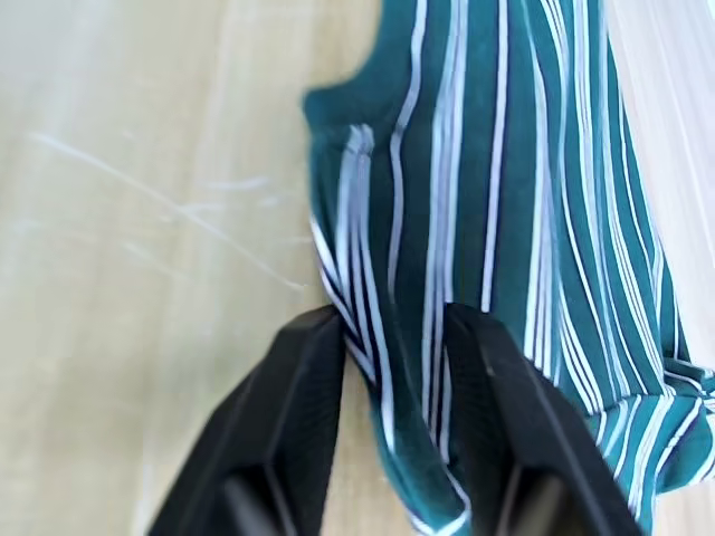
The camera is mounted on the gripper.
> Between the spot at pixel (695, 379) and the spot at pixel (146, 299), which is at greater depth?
the spot at pixel (695, 379)
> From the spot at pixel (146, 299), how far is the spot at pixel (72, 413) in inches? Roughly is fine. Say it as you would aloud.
one inch
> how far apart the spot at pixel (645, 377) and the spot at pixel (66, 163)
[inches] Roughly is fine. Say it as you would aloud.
ten inches
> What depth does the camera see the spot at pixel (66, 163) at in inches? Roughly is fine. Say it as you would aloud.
three inches
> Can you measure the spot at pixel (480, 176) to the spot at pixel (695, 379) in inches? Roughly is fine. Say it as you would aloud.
eight inches
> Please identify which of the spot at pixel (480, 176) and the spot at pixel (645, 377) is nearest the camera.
the spot at pixel (480, 176)
